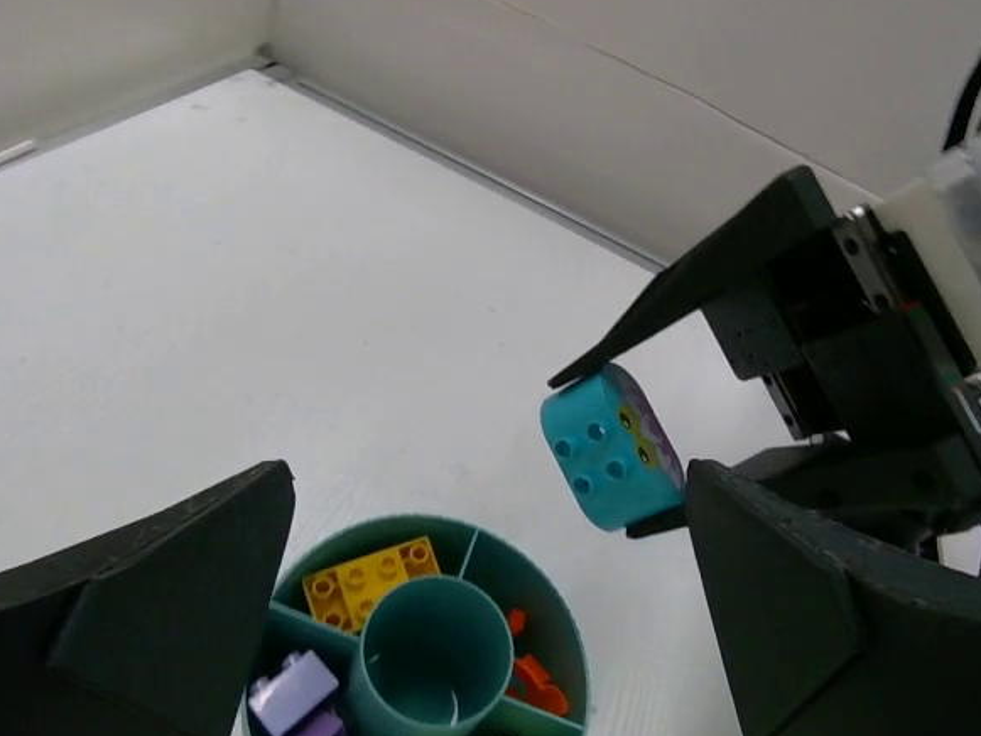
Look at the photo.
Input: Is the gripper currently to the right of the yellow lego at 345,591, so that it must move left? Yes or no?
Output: yes
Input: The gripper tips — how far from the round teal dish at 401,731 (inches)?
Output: 6.0 in
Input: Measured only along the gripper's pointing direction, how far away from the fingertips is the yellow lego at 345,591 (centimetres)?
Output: 4.5 cm
